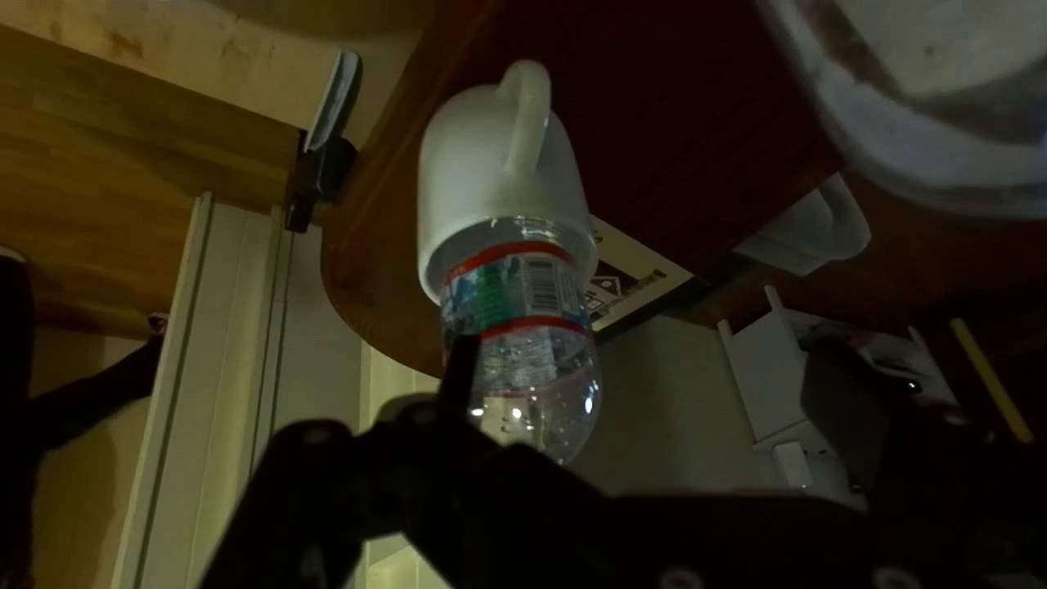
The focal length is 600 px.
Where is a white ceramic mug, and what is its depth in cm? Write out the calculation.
Pixel: (496, 162)
Endpoints: (418, 191), (576, 167)
Size in the image = √((576 - 418)² + (191 - 167)²) = 160 px
Real size ≈ 7.5 cm
Distance = focal length × real size / size in the image = 600 × 7.5 / 160 = 28.1 cm
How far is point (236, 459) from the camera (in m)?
1.466
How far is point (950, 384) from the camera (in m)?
2.995
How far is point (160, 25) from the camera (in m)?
0.417
